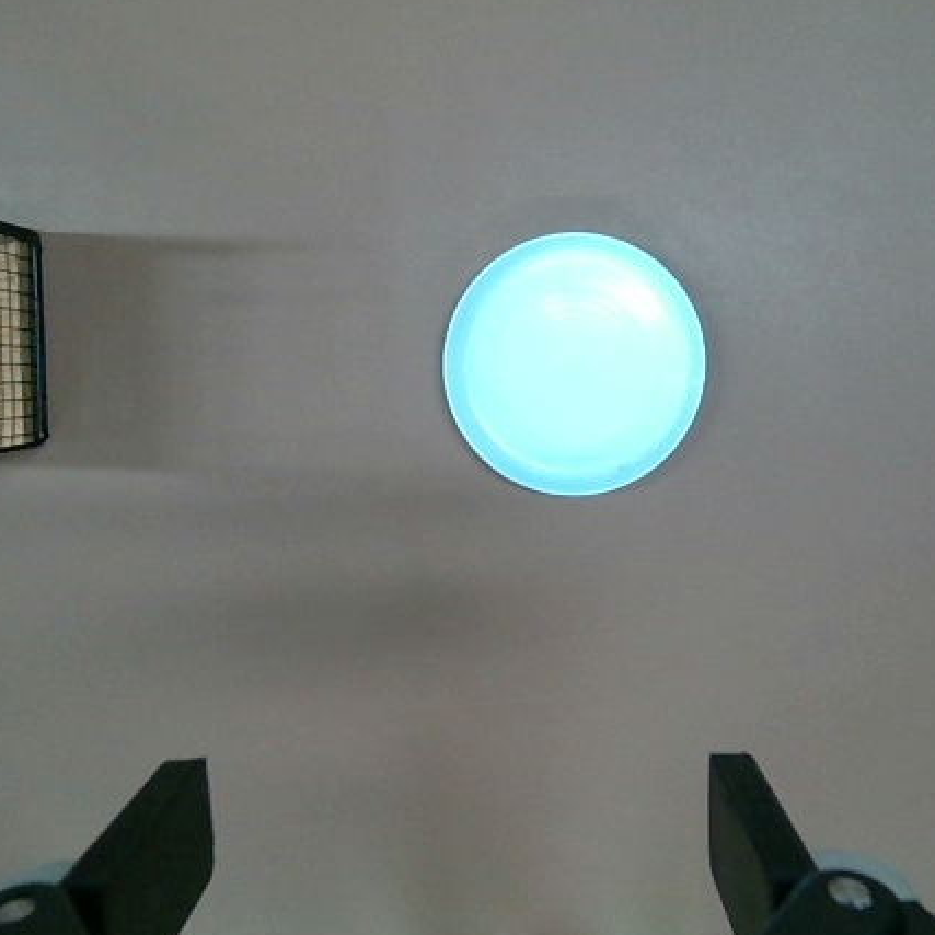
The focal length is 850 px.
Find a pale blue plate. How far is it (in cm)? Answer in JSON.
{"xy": [574, 364], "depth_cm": 61.4}
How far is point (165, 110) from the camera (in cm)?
60.4
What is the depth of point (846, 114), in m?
0.58
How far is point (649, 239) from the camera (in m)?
0.60
